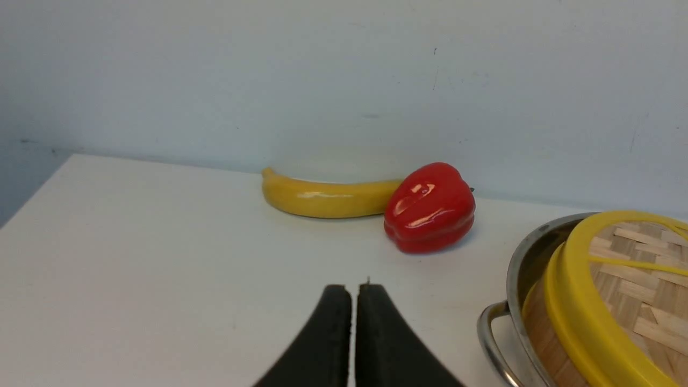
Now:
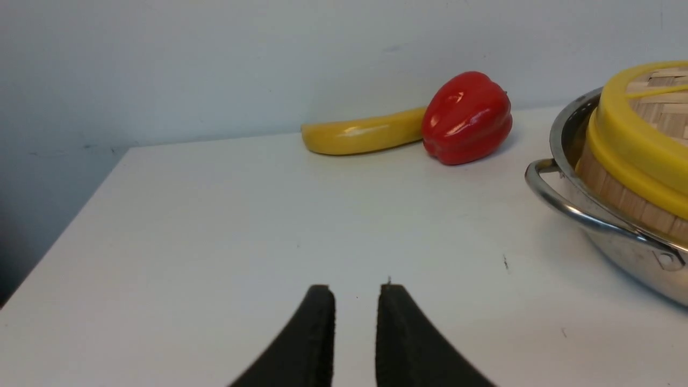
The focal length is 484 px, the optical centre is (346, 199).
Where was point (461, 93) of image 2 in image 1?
[429, 186]
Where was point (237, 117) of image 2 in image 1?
[197, 146]
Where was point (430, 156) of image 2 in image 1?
[388, 237]
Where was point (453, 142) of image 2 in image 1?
[413, 234]
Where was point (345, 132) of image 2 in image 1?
[307, 194]
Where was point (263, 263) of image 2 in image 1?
[193, 343]
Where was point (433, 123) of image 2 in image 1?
[397, 211]
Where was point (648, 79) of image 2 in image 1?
[611, 237]
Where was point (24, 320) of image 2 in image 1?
out of view
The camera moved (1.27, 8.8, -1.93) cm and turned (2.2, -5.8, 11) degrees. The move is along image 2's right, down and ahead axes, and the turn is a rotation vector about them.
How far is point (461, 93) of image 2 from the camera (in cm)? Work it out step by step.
Match in image 1: (429, 186)
Lens distortion: small
Corrected for the turn = (429, 186) rotated by (-2.2, 5.8, -11) degrees = (478, 184)
Shift in y = 184 - 93 = 91 px
Pixels from centre = 184 - 199 = -15 px
Depth = (focal length · move down - pixels from centre · move ahead) / shift = (484 · 8.8 - (-15) · (-1.93)) / 91 = (4259.2 - 28.95) / 91 = 4230.25 / 91 = 46.5 cm
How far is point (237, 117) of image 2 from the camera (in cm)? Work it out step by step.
Match in image 1: (197, 146)
Lens distortion: small
Corrected for the turn = (197, 146) rotated by (-2.2, 5.8, -11) degrees = (244, 190)
Shift in y = 190 - 117 = 73 px
Pixels from centre = 190 - 199 = -9 px
Depth = (focal length · move down - pixels from centre · move ahead) / shift = (484 · 8.8 - (-9) · (-1.93)) / 73 = (4259.2 - 17.37) / 73 = 4241.83 / 73 = 58.1 cm
